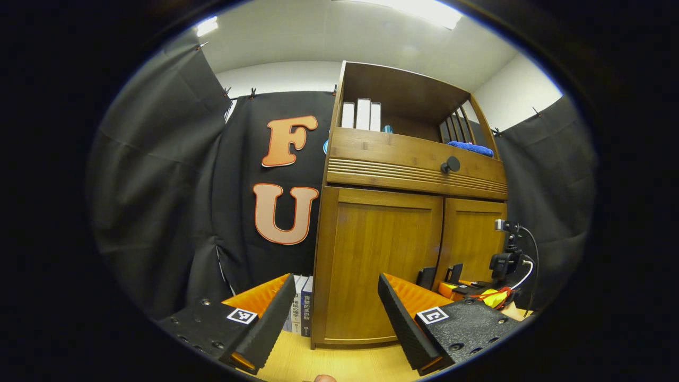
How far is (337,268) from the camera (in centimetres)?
31.7

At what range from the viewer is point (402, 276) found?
318 millimetres

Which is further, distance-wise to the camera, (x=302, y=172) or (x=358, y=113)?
(x=302, y=172)

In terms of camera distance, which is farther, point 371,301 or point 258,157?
point 258,157

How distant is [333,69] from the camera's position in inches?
53.30

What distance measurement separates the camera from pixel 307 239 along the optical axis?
748 millimetres

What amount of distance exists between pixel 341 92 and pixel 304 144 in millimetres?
393

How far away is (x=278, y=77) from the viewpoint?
4.440 ft

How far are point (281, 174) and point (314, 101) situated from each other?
537 mm

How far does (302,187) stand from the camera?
763 mm

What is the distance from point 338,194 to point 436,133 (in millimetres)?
818

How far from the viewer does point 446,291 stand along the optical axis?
259 millimetres

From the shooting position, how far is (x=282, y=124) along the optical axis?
817 millimetres

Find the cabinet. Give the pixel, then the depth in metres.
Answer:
(339, 158), 0.354 metres

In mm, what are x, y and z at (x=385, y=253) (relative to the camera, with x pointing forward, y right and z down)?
(326, 98, 144)

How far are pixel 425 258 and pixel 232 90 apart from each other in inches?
90.62

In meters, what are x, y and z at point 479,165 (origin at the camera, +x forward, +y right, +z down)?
(0.354, 0.402, -0.091)

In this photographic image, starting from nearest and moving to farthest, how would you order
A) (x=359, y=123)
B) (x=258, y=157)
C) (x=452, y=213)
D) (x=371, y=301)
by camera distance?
(x=371, y=301) < (x=452, y=213) < (x=359, y=123) < (x=258, y=157)
